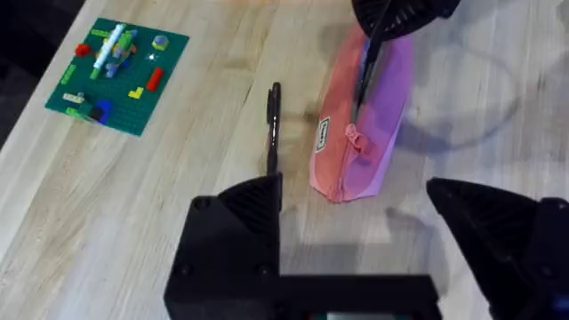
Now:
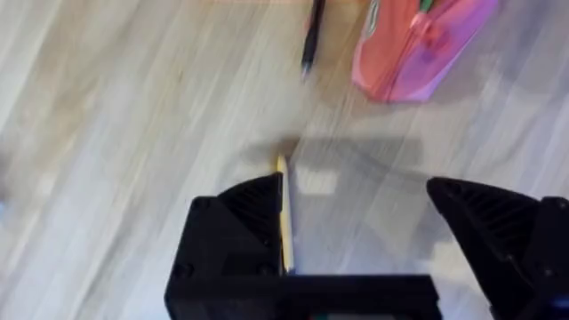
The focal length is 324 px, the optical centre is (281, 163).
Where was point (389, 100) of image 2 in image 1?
[345, 198]
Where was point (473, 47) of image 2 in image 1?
[405, 146]
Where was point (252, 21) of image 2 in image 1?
[220, 151]
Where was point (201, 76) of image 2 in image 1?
[180, 202]
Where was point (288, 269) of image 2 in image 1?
out of view
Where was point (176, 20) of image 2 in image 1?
[156, 158]
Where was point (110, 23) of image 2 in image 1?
[99, 168]
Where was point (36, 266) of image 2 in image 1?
out of view
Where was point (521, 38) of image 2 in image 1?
[440, 134]
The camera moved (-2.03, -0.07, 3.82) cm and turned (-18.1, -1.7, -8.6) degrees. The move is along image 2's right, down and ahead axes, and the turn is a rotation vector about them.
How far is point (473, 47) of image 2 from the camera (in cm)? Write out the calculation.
Same point in image 1: (405, 146)
Lens distortion: small
With the camera's turn undone = (405, 146) rotated by (18.1, 1.7, 8.6) degrees = (433, 59)
Shift in x = 433 − 473 = -40 px
Pixels from centre = 433 − 281 = 152 px
Depth = (focal length × move right − pixels from centre × move ahead) / shift = (324 × (-2.03) − 152 × 3.82) / (-40) = (-657.72 − 580.64) / (-40) = -1238.36 / (-40) = 31.0 cm
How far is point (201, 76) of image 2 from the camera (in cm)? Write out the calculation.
Same point in image 1: (180, 202)
Lens distortion: small
With the camera's turn undone = (180, 202) rotated by (18.1, 1.7, 8.6) degrees = (192, 84)
Shift in x = 192 − 201 = -9 px, too small to triangulate
Depth by eye ≈ 34.6 cm
